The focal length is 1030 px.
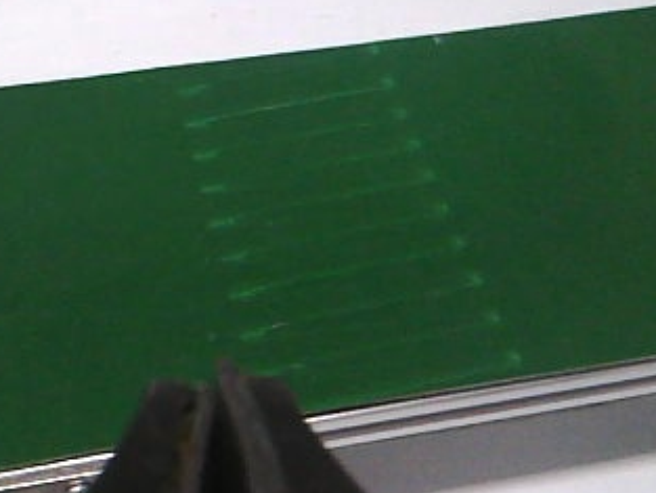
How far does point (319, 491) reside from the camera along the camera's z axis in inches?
3.46

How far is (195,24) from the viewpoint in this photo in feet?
1.60

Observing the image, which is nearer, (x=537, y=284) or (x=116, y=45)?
(x=537, y=284)

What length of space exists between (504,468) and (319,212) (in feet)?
0.37

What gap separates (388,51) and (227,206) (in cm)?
9.7

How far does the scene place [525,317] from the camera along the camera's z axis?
12.90 inches

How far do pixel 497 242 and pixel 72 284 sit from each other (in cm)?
13.8

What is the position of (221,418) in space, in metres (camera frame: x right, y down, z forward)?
(-0.011, 0.018, 0.109)

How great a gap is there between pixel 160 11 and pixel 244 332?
0.23 metres

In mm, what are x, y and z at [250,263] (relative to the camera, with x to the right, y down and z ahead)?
(-25, 5, 328)

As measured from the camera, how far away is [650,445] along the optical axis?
38.2cm

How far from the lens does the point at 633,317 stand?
1.090 feet

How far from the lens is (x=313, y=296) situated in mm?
323

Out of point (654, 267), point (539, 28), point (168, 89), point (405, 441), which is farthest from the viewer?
point (539, 28)

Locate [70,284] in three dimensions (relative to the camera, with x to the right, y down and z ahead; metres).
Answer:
(-0.080, 0.012, 0.314)

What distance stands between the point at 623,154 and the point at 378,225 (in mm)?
94

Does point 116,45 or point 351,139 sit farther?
point 116,45

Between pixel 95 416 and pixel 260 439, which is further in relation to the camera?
pixel 95 416

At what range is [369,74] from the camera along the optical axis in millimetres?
383

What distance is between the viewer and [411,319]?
0.32 metres

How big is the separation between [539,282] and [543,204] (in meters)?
0.03

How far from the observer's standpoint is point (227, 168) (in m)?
0.35

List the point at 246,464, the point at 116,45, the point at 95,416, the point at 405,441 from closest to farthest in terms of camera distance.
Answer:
the point at 246,464 < the point at 95,416 < the point at 405,441 < the point at 116,45
